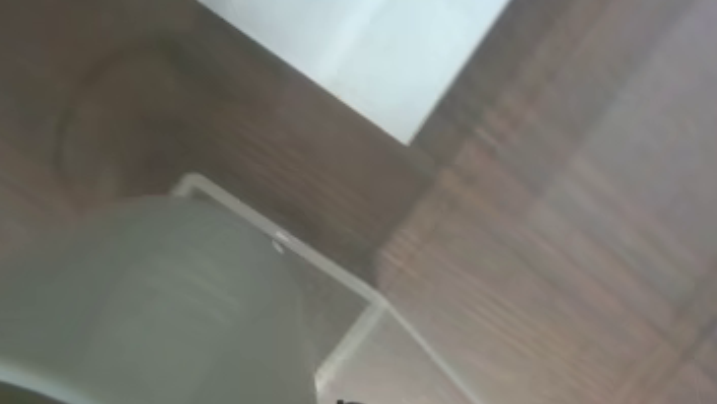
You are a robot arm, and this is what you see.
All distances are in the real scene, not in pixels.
Could you work out the distance between the spot at pixel (705, 132) and the spot at pixel (549, 254)? Reply in plain English. Best guess: 0.060 meters.
Next: the spot at pixel (72, 139) or the spot at pixel (549, 254), which is closer to the camera? Reply in plain English. The nearer one is the spot at pixel (72, 139).
Say which is more distant from the camera: the spot at pixel (705, 132) or the spot at pixel (254, 29). Reply in plain English. That's the spot at pixel (705, 132).
